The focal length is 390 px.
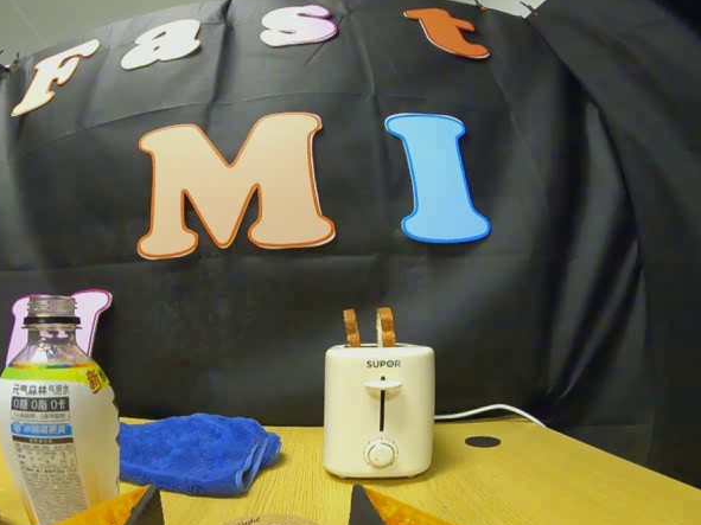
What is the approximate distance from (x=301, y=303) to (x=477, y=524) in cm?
49.0

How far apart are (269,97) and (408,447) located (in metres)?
0.78

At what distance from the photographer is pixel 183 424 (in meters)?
0.42

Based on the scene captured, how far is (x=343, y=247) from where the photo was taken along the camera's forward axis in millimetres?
675

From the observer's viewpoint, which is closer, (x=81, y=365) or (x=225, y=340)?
(x=81, y=365)

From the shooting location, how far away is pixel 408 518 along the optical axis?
4.00 inches

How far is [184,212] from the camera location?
27.41 inches

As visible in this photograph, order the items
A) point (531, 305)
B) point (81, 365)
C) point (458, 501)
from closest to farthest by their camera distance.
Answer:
1. point (81, 365)
2. point (458, 501)
3. point (531, 305)

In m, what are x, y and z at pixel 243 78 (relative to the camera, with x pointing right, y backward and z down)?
(-0.212, -0.770, -0.495)

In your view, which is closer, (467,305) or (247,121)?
(467,305)

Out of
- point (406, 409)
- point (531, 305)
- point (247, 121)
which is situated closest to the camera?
point (406, 409)

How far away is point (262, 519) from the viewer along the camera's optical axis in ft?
0.82

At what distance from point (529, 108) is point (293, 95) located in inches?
20.03

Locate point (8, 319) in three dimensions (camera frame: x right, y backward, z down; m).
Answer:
(-0.797, -0.626, 0.113)

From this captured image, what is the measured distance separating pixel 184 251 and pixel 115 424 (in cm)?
58.8

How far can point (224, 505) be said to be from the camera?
0.28 m

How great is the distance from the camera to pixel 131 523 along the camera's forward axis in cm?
7.6

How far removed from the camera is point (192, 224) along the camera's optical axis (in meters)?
0.69

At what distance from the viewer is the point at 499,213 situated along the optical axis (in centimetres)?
66.9

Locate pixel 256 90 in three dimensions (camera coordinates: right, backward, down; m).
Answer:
(-0.180, -0.759, -0.444)

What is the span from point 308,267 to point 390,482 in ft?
1.40

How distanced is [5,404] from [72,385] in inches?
1.35

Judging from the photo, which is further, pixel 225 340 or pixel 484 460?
pixel 225 340
